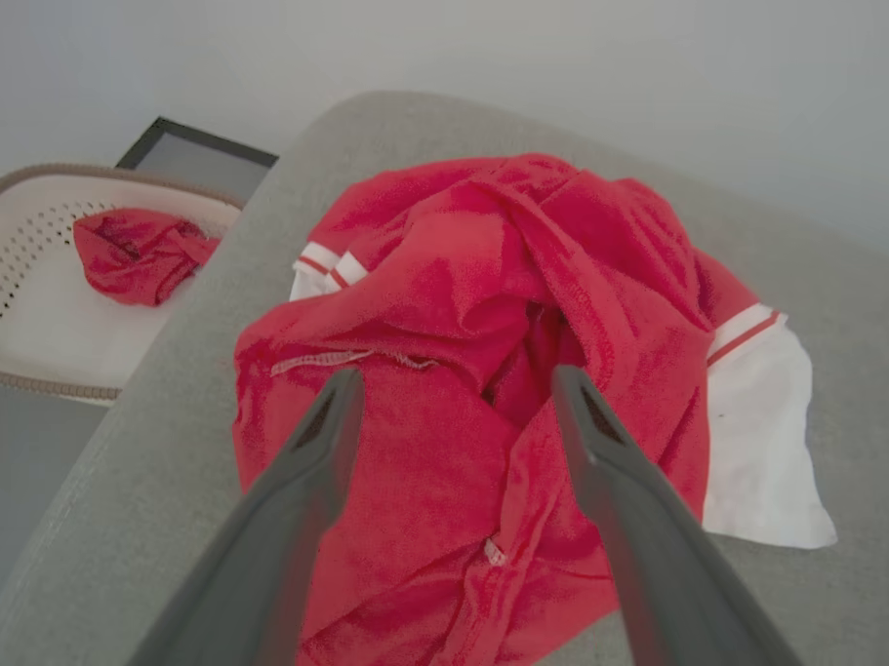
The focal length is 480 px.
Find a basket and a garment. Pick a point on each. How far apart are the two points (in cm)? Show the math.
Basket: at (13, 321), depth ≈ 49.5 cm
Garment: at (142, 248), depth ≈ 51.1 cm
Difference across the image ≈ 15.7 cm
Depth difference = 51.1 - 49.5 = 1.6 cm
Distance = √(difference across the image² + depth difference²) = √(15.7² + 1.6²) = 15.8 cm
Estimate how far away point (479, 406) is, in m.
0.193
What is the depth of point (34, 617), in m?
0.187
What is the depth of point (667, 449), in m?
0.194
